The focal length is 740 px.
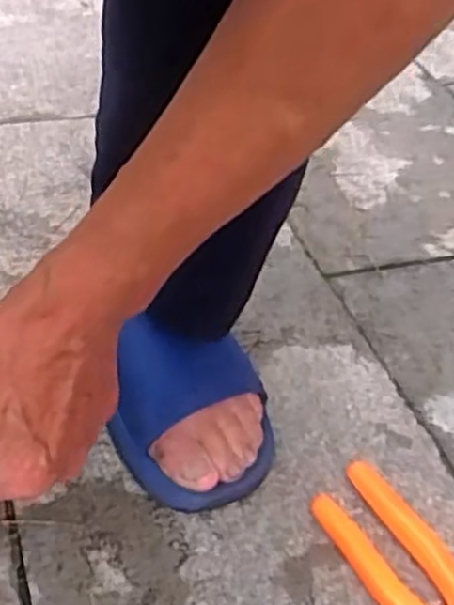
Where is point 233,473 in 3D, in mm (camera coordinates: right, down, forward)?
(4, 109, 470)

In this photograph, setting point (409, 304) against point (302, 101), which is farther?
point (409, 304)

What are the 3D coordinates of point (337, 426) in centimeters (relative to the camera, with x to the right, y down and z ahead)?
(7.9, 9.1, 54.7)

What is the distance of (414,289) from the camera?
2.210 ft

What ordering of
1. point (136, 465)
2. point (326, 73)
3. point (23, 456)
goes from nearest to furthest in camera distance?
point (326, 73) → point (23, 456) → point (136, 465)

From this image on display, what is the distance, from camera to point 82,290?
280 mm

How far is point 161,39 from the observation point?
1.210 ft

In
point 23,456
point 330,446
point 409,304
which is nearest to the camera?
point 23,456

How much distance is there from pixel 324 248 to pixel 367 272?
4.5cm

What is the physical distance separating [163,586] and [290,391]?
0.188 meters

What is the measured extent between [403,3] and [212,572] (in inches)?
13.40

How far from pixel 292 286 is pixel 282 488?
206 millimetres

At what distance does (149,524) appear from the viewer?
46.0cm

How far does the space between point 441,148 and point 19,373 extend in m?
0.668

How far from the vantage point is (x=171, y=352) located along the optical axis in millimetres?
497

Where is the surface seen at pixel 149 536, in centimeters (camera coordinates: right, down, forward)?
(-4.8, 14.8, 45.4)

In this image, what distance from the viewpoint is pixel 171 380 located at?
0.490 m

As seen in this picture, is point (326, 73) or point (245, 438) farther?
point (245, 438)

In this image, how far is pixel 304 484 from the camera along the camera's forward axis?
502 millimetres

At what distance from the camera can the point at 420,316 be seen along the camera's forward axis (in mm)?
650

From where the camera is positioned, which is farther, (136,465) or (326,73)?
(136,465)

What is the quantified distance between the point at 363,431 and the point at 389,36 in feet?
1.208

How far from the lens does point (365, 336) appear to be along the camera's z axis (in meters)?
0.616
